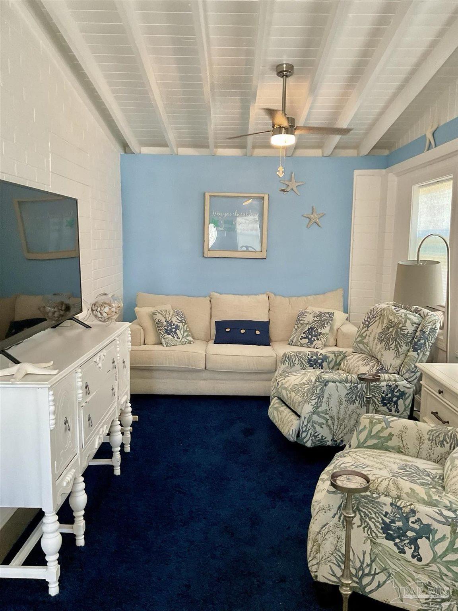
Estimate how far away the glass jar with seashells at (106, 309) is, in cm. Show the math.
Edge pixels: (90, 308), (122, 308)
True size ≈ 20.9 cm
Size in the image = 122 − 90 = 32 px
Focal length ≈ 480 px
Depth = focal length × true size ÷ size in the image = 480 × 20.9 ÷ 32 = 313.5 cm
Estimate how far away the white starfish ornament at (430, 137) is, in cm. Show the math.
Edge pixels: (437, 126), (424, 152)
True size ≈ 24.9 cm
Size in the image = √((437 − 424)² + (152 − 126)²) = 29 px
Depth = focal length × true size ÷ size in the image = 480 × 24.9 ÷ 29 = 412.1 cm
